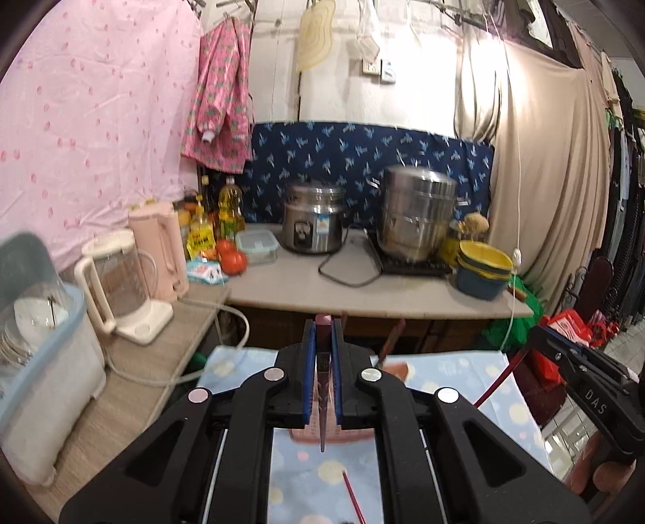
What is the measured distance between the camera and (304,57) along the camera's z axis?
0.779m

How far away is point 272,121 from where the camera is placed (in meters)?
0.971

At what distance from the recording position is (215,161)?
0.974 m

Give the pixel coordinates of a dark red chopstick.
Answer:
(323, 387)

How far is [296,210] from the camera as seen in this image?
873 mm

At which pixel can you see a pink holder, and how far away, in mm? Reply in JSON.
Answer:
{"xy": [335, 435], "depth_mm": 335}

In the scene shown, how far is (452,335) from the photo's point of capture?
2.782 ft

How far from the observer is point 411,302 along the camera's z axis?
0.712 meters

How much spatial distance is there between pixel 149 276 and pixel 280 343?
1.758 feet

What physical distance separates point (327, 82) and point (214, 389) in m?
1.273

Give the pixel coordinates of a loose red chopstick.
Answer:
(353,499)

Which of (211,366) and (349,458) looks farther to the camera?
(211,366)

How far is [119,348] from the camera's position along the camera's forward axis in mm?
386

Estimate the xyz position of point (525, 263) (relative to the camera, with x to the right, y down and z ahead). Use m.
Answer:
(1.096, 0.011, 1.009)

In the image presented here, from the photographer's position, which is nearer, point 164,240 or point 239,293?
point 164,240

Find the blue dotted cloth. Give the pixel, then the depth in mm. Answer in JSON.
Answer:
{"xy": [464, 375], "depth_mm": 474}

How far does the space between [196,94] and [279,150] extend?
46.0 cm

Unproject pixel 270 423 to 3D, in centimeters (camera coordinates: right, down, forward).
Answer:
(-1.7, 5.2, 6.6)

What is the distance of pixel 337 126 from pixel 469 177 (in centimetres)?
65.5

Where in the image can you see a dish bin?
(44, 343)

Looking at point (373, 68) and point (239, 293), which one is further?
point (373, 68)

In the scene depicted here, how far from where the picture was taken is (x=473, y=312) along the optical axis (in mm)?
670
